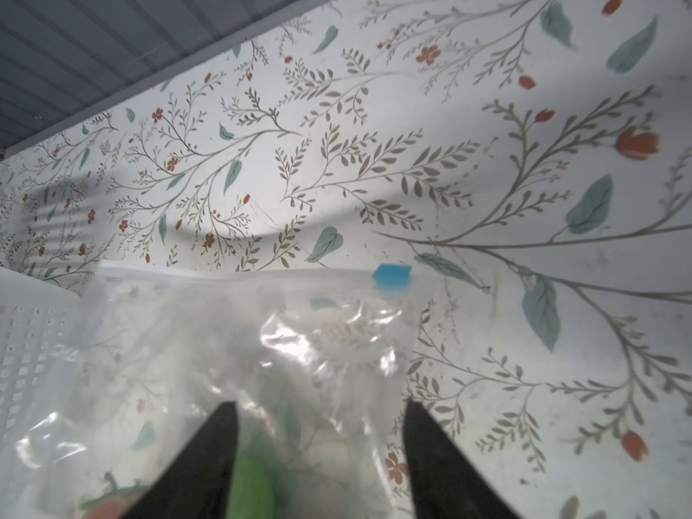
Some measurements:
Question: For this photo, is the surface at (471, 355) or the zipper located at (235, 275) closer to the camera?
Answer: The surface at (471, 355)

Question: For this photo, is the surface at (255, 108) or the surface at (491, 331) closer to the camera?
Answer: The surface at (491, 331)

Question: For this photo, is the surface at (213, 164) or the surface at (76, 120) closer to the camera?
Answer: The surface at (213, 164)

Question: For this photo, is the surface at (472, 347) or the surface at (248, 56) closer to the camera?
Answer: The surface at (472, 347)

Question: how far away is the surface at (248, 56) from the zipper located at (235, 275)
Answer: 203 mm

Question: Estimate the real-world distance between the surface at (471, 355) and the surface at (491, 331).
Answer: 16 mm

